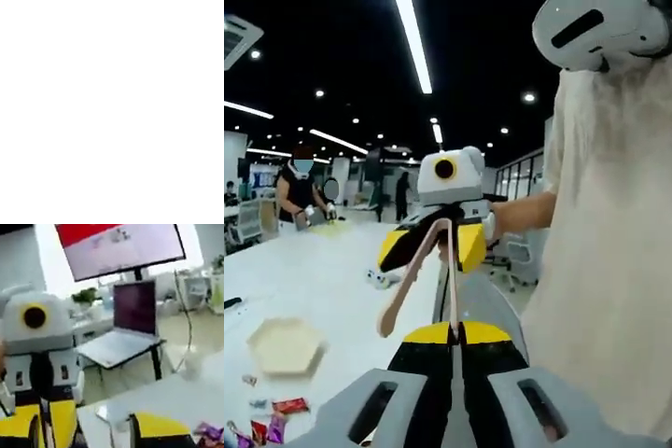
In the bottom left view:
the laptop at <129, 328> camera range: 1064 mm
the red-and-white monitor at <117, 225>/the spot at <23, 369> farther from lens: the red-and-white monitor at <117, 225>
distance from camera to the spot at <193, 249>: 5099 mm
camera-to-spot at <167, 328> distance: 4045 mm
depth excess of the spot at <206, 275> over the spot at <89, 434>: 3541 mm
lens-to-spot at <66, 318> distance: 232 mm
